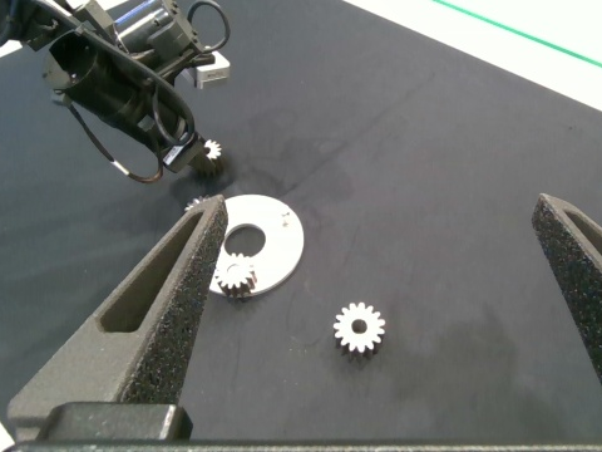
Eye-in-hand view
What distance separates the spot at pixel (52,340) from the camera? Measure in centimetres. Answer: 45.6 cm
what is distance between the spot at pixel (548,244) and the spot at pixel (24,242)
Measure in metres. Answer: 0.585 m
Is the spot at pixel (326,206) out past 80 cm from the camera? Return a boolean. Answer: False
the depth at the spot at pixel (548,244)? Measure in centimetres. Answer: 11.1 cm
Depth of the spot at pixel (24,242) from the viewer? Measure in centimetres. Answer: 53.1 cm
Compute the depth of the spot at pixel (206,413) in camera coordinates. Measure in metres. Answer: 0.397 m
